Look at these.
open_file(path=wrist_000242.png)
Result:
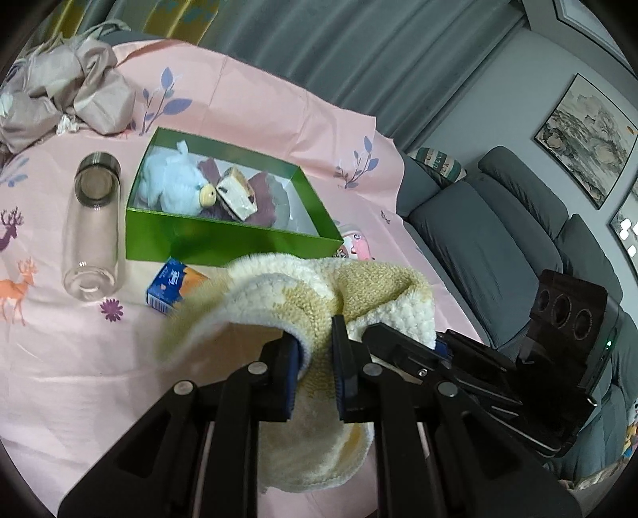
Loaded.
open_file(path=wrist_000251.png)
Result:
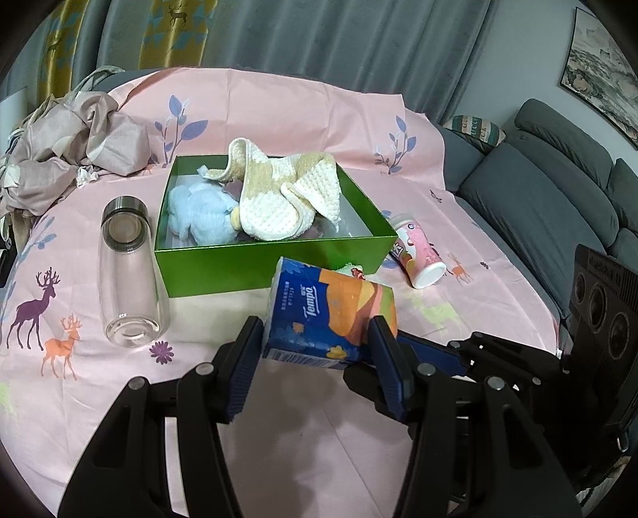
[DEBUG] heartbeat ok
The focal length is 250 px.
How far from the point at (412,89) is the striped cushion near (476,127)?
40.6 cm
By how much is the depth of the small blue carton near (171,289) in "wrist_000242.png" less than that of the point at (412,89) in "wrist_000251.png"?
81.5 cm
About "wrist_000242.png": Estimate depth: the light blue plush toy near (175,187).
20.6 cm
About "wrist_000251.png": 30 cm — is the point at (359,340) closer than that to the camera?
Yes
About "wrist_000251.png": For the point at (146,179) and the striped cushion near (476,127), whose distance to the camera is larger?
The striped cushion near (476,127)
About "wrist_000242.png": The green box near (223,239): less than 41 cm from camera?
Yes
